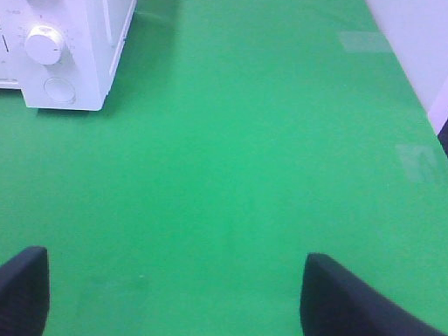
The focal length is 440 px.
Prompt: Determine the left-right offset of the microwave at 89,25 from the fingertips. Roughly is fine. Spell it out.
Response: left: eight centimetres

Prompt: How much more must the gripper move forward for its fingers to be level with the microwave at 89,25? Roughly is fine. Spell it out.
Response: thirty-seven centimetres

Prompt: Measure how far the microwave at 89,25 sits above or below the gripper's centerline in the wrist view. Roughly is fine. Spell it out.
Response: up: five centimetres

